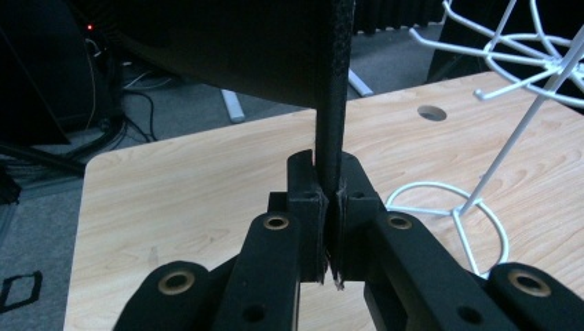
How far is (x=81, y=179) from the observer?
1.205 meters

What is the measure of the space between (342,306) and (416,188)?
7.52 inches

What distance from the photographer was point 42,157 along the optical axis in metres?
1.072

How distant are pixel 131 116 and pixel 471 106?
1517 millimetres

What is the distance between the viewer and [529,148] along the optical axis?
0.458 m

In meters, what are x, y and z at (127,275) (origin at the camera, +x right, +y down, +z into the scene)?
(-0.168, 0.111, 0.302)

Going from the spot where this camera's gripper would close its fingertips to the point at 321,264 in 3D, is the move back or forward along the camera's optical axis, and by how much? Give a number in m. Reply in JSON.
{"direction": "back", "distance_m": 0.026}

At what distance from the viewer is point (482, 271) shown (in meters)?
0.311

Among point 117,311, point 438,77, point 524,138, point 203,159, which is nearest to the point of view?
point 117,311

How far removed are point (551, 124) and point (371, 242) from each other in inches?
24.00

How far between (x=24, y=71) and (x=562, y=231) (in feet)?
4.534

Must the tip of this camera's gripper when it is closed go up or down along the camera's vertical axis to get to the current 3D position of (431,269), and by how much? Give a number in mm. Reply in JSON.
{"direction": "down", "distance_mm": 18}

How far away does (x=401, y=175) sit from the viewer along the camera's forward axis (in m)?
0.410

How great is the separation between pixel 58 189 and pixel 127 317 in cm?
143.3

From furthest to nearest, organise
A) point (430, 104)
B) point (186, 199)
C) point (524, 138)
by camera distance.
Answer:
point (430, 104), point (524, 138), point (186, 199)

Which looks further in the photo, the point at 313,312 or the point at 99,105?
the point at 99,105

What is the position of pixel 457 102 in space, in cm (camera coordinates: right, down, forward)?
(30.6, -11.6, 54.9)

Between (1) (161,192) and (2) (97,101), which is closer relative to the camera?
(1) (161,192)

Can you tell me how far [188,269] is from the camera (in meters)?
0.061

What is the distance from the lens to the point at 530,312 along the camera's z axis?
0.165 feet

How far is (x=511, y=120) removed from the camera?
51.0 centimetres

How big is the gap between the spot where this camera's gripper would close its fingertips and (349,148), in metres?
0.347

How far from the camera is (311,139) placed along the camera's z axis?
46.3cm

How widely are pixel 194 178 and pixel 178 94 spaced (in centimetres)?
144.3

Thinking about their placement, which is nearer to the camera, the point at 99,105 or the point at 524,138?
the point at 524,138

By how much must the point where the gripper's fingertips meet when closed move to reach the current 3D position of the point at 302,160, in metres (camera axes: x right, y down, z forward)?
(-0.006, -0.004, -0.011)

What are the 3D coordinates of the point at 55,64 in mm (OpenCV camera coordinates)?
(-915, -393, 1147)
